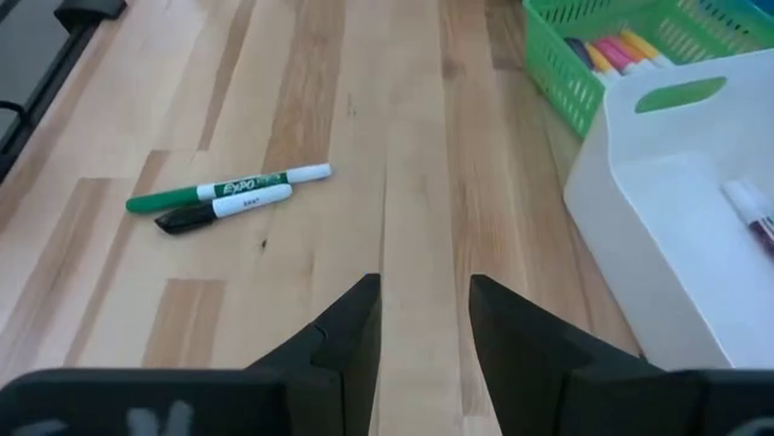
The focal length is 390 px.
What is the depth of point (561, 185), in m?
0.267
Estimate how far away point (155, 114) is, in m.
0.305
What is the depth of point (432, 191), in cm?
26.6
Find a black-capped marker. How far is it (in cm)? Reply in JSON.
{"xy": [223, 207], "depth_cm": 25.3}
